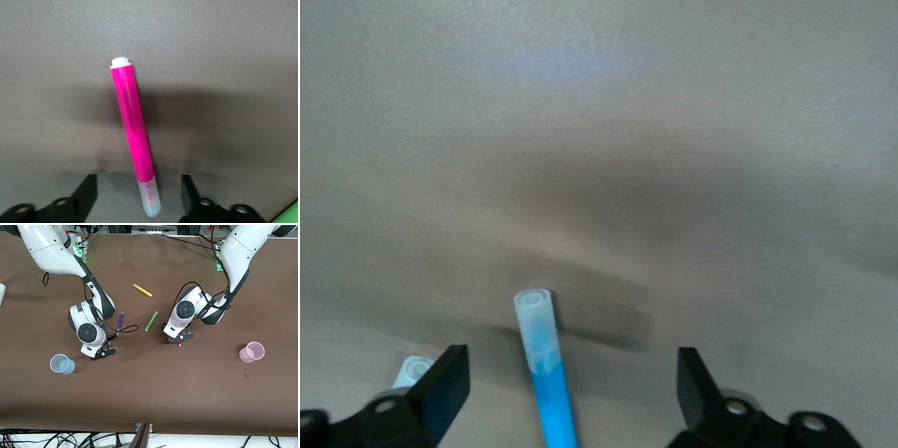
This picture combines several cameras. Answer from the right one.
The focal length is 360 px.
Q1. Between the spot at (718,105) and the blue marker at pixel (551,393), which is at greater depth? Use a full sentence.
A1. Between the spot at (718,105) and the blue marker at pixel (551,393), the more distant from the lens is the blue marker at pixel (551,393).

Q2. Tell me the distance from the camera to the spot at (336,212). Use a full sentence.
A2. The spot at (336,212) has a depth from the camera of 144 millimetres.

Q3. Distance of the spot at (796,125) from the lens? Use a full sentence.
A3. The camera sees the spot at (796,125) at a depth of 131 millimetres.

Q4. distance camera the spot at (688,374)
Use a full sentence.
A4. The spot at (688,374) appears at a camera distance of 129 millimetres.

Q5. please estimate depth for the spot at (345,218)
Use a full sentence.
A5. By my estimate, the spot at (345,218) is 145 millimetres from the camera.

Q6. Is the spot at (319,19) in excess of 50 millimetres from the lens? (yes/no)
A6. yes

